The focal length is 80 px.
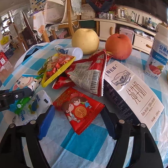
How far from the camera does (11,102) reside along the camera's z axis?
92 millimetres

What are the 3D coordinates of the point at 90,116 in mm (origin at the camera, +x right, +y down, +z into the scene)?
(9, 42, 97)

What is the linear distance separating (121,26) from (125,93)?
1272 mm

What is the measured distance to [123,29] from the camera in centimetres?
82.2

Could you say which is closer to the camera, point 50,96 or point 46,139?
point 46,139

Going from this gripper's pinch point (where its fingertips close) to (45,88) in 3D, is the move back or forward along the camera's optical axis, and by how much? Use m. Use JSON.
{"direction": "forward", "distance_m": 0.034}

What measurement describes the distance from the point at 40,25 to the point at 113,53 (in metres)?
1.302

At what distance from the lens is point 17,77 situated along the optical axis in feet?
0.664

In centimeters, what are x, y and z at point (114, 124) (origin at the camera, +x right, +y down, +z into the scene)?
(3.1, 4.0, 6.9)

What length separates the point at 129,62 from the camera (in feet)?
0.627

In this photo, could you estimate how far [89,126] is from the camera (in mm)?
108

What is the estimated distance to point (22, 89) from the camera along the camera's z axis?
4.63 inches

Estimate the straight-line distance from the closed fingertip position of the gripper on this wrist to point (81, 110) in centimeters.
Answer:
2.6

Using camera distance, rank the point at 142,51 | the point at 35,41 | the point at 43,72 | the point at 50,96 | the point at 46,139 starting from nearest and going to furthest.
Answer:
the point at 46,139, the point at 50,96, the point at 43,72, the point at 142,51, the point at 35,41

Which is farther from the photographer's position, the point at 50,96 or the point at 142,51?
the point at 142,51

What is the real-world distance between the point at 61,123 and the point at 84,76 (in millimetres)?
84

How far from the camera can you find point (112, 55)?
7.06 inches

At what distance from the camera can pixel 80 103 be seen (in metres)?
0.109

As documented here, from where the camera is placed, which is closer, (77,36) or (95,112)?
(95,112)

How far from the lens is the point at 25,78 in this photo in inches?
5.93

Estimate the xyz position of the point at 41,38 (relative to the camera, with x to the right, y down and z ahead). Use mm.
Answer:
(-713, -780, 1057)

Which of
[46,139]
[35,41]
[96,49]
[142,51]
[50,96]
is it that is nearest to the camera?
[46,139]

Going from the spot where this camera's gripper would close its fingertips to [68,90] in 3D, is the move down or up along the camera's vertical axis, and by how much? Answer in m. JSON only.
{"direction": "up", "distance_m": 0.028}

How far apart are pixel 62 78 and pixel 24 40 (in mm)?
1692

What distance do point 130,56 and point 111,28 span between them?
41.70 inches

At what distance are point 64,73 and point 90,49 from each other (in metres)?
0.101

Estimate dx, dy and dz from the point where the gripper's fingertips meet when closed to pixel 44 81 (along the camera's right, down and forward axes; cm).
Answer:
(-6.9, -4.4, 1.5)
